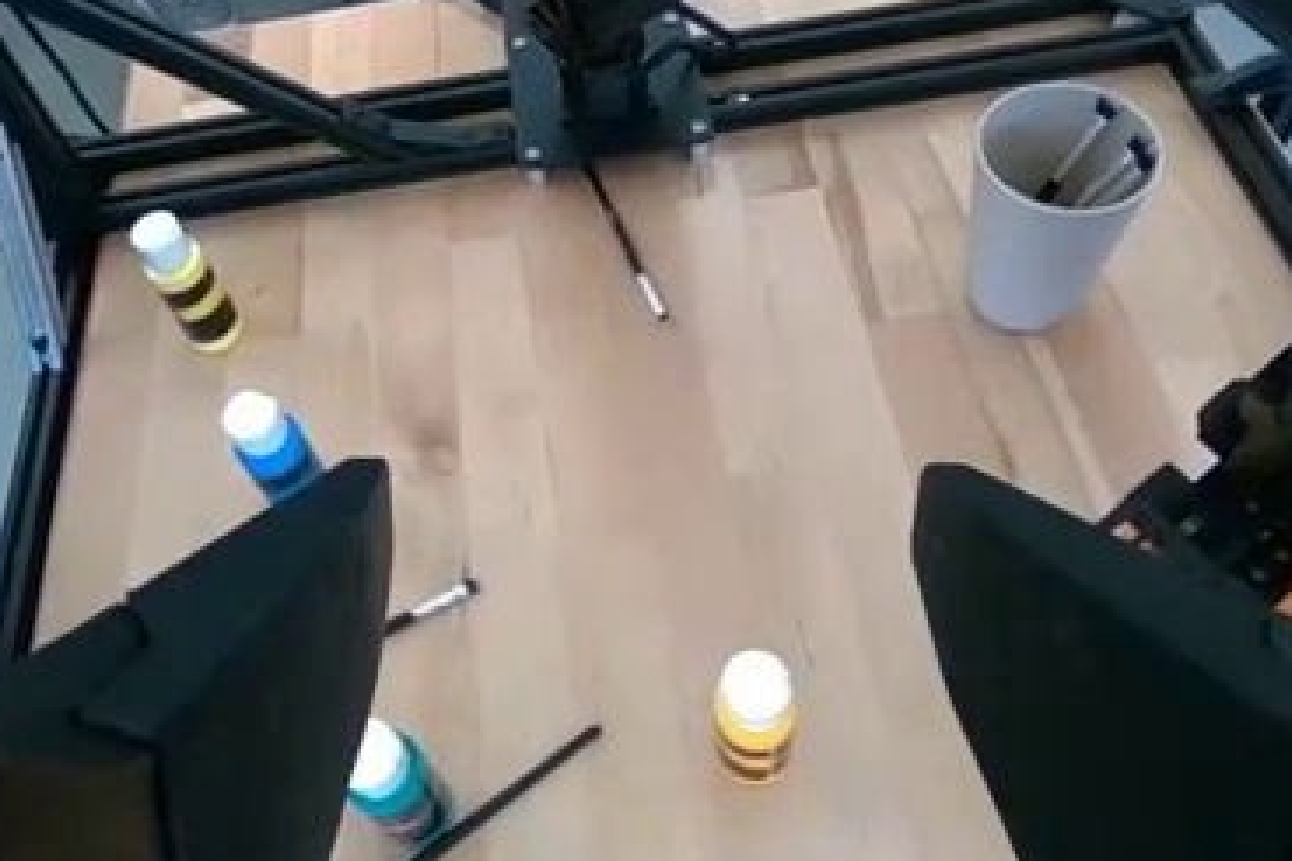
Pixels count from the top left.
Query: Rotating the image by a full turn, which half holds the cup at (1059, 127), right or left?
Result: right
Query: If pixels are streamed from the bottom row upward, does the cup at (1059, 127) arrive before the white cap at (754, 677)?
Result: no
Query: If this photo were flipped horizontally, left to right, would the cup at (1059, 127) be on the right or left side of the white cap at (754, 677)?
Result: left
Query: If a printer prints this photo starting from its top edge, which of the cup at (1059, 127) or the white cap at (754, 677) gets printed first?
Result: the cup
